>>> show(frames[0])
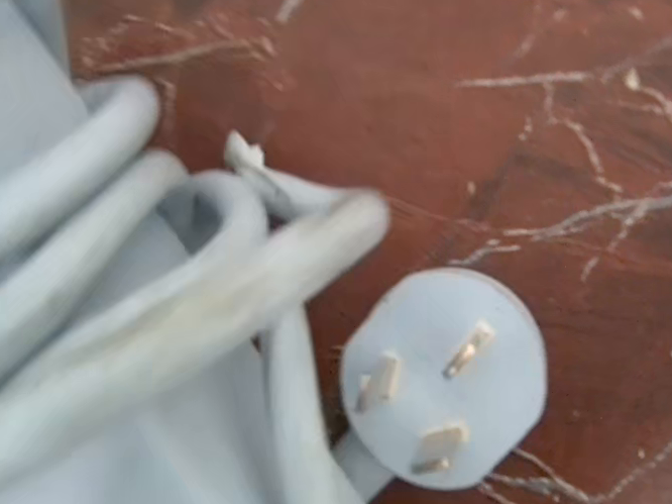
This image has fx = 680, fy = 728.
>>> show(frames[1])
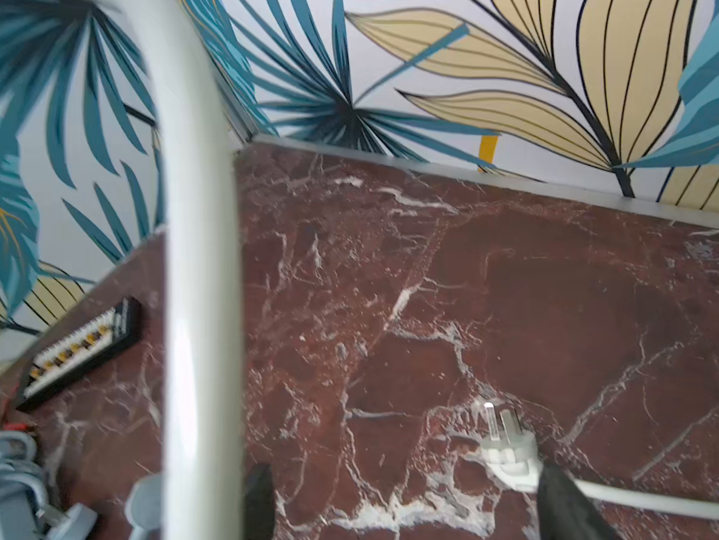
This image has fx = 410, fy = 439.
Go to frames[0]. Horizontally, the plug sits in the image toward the right.
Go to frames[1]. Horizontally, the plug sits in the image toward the right.
